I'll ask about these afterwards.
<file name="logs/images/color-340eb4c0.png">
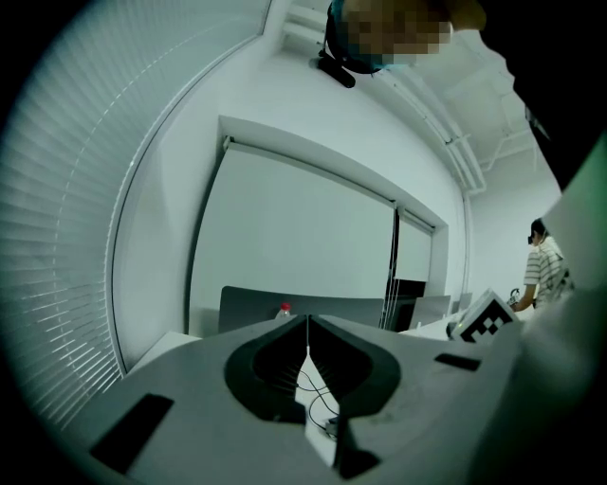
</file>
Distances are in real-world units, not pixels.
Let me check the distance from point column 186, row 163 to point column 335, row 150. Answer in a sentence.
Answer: The estimated distance from point column 335, row 150 to point column 186, row 163 is 28.3 in.
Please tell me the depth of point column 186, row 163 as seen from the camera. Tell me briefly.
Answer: The depth of point column 186, row 163 is 16.3 in.
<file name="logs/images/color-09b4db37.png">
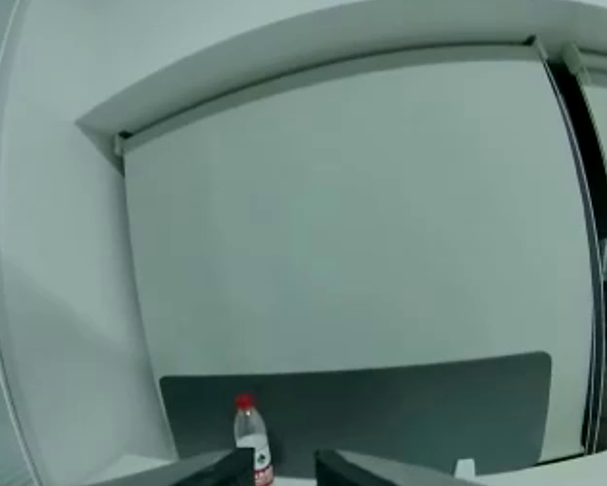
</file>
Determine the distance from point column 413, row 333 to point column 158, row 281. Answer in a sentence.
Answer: As the crow flies, point column 413, row 333 to point column 158, row 281 is 28.0 in.
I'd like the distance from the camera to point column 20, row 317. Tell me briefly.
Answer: The depth at point column 20, row 317 is 18.7 in.
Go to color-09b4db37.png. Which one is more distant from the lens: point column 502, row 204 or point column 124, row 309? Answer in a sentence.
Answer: Of point column 502, row 204 and point column 124, row 309, the more remote from the camera is point column 124, row 309.
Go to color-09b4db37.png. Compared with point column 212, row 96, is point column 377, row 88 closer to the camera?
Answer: yes
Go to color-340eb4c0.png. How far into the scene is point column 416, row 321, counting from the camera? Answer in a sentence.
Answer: The camera sees point column 416, row 321 at a depth of 32.1 in.
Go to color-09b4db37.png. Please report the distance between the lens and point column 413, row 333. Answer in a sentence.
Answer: The camera sees point column 413, row 333 at a depth of 24.7 in.
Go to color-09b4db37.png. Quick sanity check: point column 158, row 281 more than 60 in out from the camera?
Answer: no
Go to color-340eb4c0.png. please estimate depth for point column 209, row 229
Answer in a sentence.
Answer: The camera's distance to point column 209, row 229 comes out to 24.3 in.
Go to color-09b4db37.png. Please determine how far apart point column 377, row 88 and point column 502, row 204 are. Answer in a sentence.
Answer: As the crow flies, point column 377, row 88 to point column 502, row 204 is 15.7 in.
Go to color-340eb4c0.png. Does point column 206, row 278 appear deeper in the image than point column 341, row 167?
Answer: no
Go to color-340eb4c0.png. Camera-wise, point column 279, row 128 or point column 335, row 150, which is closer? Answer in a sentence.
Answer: For point column 279, row 128 versus point column 335, row 150, closer to the camera is point column 279, row 128.
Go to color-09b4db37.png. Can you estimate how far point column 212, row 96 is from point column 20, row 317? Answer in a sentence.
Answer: The actual distance between point column 20, row 317 and point column 212, row 96 is close to 30.2 in.
